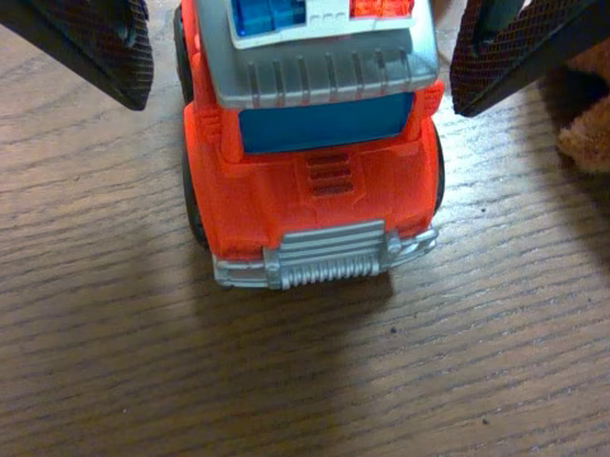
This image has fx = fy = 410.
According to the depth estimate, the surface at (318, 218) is 8 cm from the camera.
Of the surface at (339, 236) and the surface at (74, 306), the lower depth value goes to the surface at (339, 236).
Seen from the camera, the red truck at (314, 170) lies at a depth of 8 cm.
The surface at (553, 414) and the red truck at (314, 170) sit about 9 cm from each other.
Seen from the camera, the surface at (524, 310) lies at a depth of 12 cm.
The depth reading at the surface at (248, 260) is 9 cm.
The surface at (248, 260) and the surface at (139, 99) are 4 cm apart.
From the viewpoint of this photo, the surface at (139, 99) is 9 cm away.
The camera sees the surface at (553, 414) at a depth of 11 cm.
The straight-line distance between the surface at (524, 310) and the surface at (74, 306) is 13 cm.
